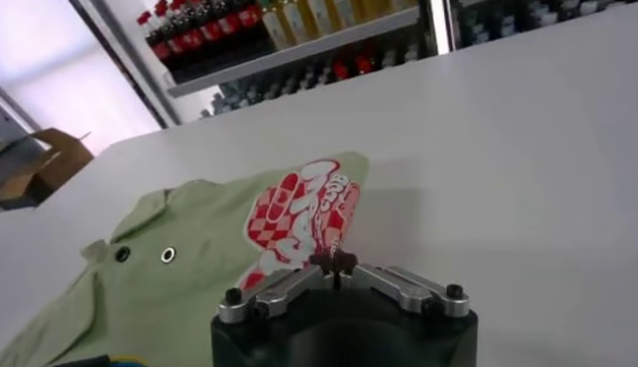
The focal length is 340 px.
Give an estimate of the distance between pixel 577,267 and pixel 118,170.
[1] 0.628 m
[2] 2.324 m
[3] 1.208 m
[1] 0.628 m
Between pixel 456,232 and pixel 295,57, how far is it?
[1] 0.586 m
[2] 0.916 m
[2] 0.916 m
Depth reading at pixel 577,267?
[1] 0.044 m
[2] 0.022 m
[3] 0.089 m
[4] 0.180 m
[4] 0.180 m
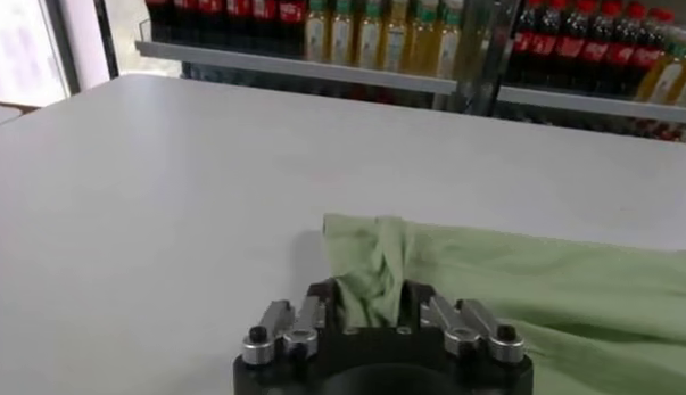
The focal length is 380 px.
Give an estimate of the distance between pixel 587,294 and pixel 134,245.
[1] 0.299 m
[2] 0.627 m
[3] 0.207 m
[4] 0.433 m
[1] 0.299 m
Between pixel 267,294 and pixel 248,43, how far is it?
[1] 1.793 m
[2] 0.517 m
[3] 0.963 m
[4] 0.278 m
[3] 0.963 m
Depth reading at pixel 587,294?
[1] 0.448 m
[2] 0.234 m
[2] 0.234 m
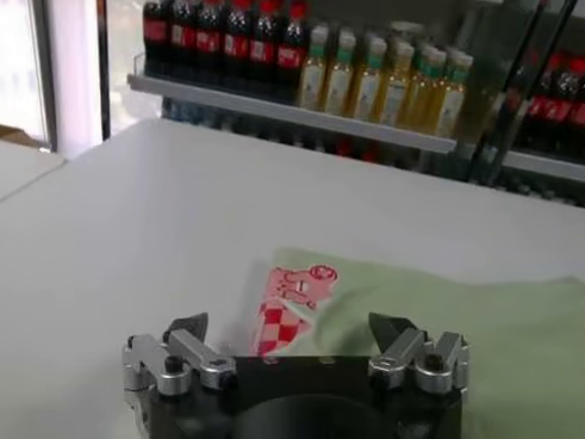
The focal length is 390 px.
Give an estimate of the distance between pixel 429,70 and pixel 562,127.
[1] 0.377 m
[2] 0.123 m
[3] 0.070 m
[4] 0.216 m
[1] 0.377 m
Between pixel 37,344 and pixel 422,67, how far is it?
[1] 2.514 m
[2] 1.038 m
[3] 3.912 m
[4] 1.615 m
[2] 1.038 m
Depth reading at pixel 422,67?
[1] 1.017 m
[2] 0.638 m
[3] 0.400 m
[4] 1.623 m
[1] 1.017 m
